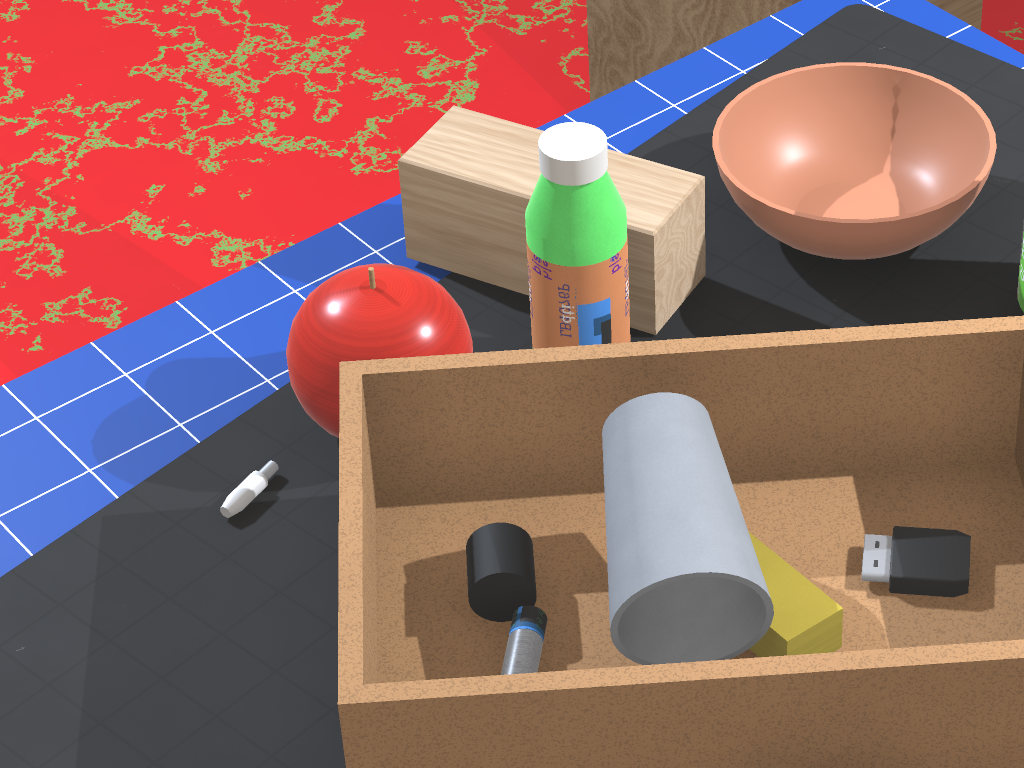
Of the cylinder at x=500, y=571 and the bowl at x=853, y=157, the camera is closer to the cylinder.
The estimated distance from the spot at pixel x=34, y=766 to the bottle at x=576, y=243 is 323 mm.
From the lens, the block at x=490, y=196 is about 1268 mm away.
Looking at the spot at pixel x=412, y=77 and the spot at pixel x=34, y=766, what sits nearer the lens is the spot at pixel x=34, y=766.
The distance between the lens and the spot at pixel x=682, y=471 is 1076 mm.
Measured from the camera, the bottle at x=576, y=243 is 1180 mm away.
Checking the spot at pixel x=547, y=523 against the spot at pixel x=229, y=261, the farther from the camera turns out to be the spot at pixel x=229, y=261.
In the real scene, the bowl at x=853, y=157 and the spot at pixel x=412, y=77 are separated by 1656 mm, point to point.
